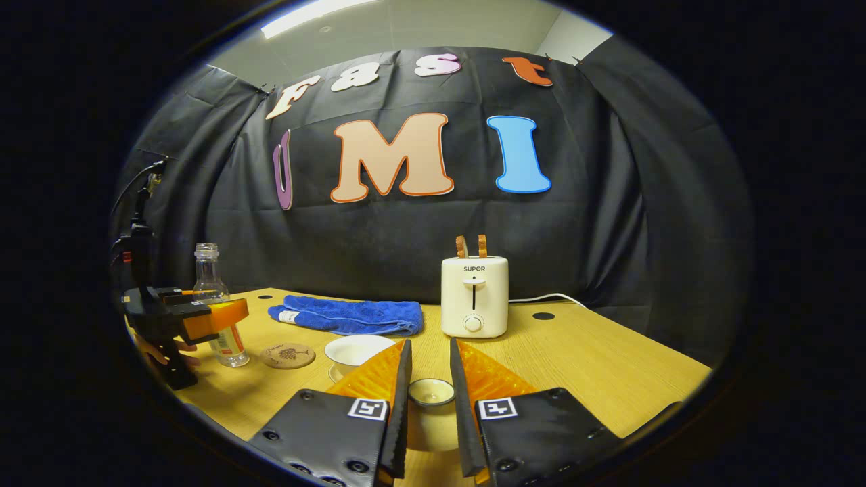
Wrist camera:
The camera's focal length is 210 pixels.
- Exceeds 200 mm in width: the white toaster?
- no
- What's the camera depth reading for the blue towel?
- 438 mm
- Along the viewing direction, how far away is the white toaster?
- 374 mm
- In the actual world, the blue towel at (338, 316) is how far from the white toaster at (473, 276)?
- 321 mm
